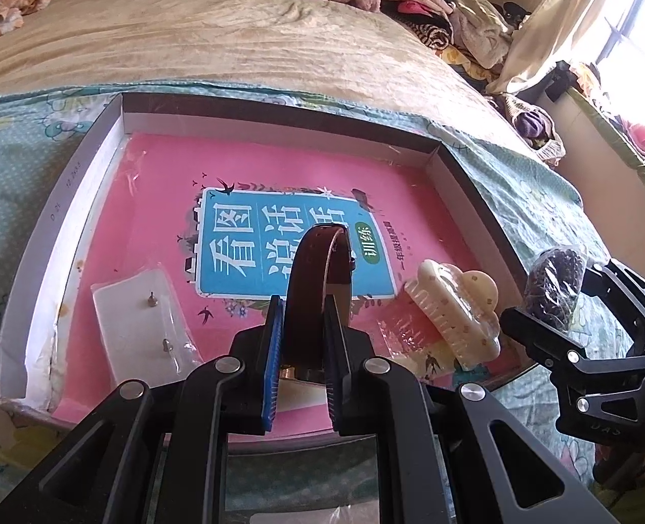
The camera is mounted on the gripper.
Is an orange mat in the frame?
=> no
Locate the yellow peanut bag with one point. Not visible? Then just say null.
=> null
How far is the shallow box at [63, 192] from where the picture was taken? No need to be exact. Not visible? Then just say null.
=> 122 mm
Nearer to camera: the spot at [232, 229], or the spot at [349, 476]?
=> the spot at [349, 476]
